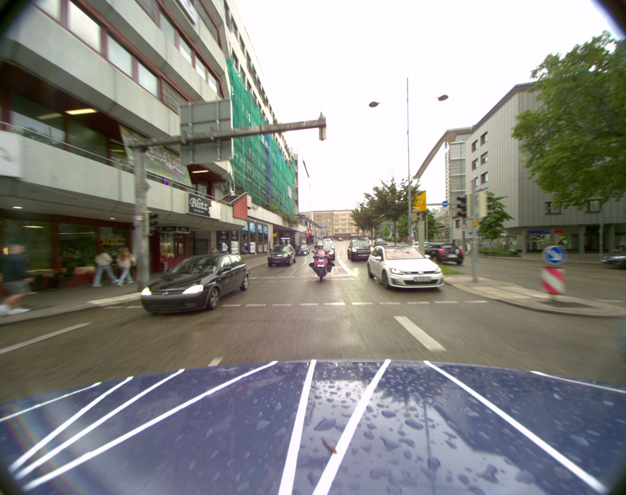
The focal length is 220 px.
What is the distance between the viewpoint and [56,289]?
28.7 ft

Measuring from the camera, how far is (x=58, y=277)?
878 centimetres

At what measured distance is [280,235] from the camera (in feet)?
148

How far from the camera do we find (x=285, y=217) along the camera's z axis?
37.3m

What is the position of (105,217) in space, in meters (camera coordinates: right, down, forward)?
(-8.47, -1.31, 8.93)

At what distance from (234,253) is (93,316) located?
51.6 feet

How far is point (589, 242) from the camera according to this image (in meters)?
31.4

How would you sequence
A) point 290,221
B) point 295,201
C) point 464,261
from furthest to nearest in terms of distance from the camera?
point 295,201 > point 290,221 > point 464,261

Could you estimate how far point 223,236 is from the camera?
19681 mm

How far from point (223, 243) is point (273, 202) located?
1636 centimetres

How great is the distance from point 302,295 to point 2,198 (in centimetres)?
837

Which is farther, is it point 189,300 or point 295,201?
point 295,201

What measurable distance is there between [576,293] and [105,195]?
1545 centimetres

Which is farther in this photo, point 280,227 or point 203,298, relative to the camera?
point 280,227

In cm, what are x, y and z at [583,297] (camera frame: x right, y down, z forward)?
(738, 129, 602)

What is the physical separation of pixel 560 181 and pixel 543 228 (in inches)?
640

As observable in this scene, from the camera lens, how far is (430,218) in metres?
39.6

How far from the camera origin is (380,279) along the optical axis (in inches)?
308

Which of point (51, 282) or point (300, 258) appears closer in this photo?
point (51, 282)

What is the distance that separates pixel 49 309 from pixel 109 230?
19.7 ft

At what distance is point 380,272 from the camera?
314 inches

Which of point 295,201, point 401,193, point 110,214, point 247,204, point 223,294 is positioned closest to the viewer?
point 223,294

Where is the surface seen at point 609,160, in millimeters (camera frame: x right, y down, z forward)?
(26633, -8004, 19795)
